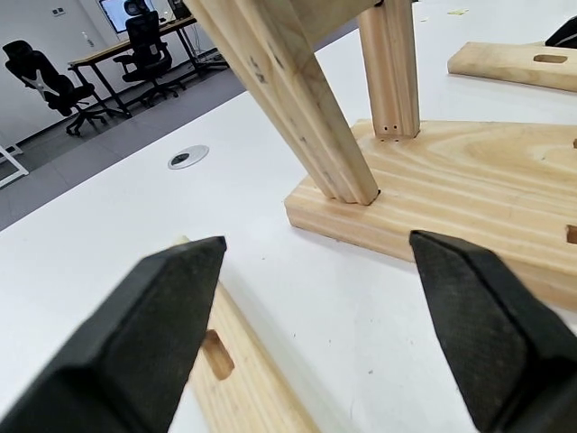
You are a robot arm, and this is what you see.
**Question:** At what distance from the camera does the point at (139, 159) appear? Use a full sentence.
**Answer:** The distance between the camera and the point at (139, 159) comes out to 427 millimetres.

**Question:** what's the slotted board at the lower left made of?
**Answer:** Light-colored wood

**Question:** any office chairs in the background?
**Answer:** Yes, there are black office chairs in the background.

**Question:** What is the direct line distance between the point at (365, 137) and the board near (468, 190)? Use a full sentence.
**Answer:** The point at (365, 137) and the board near (468, 190) sit about 107 millimetres from each other.

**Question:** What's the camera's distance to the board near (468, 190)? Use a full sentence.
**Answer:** The board near (468, 190) sits 178 millimetres from the camera.

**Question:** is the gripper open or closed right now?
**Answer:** Open

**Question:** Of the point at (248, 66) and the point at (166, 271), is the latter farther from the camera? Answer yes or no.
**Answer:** no

